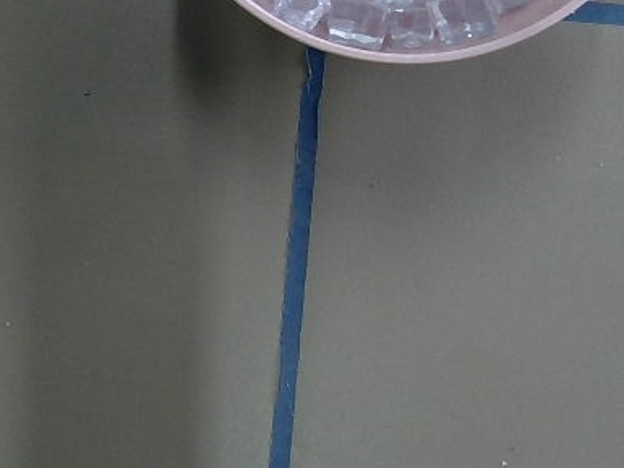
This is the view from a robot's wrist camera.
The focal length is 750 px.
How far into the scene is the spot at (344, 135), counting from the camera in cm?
36.9 cm.
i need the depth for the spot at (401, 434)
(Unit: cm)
38.1 cm.
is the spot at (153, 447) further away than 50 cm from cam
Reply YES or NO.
NO.
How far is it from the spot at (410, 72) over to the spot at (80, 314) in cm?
20.4 cm.
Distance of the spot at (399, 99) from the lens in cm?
36.8 cm.
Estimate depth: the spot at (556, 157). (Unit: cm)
36.9 cm.
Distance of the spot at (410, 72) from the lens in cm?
36.6 cm.
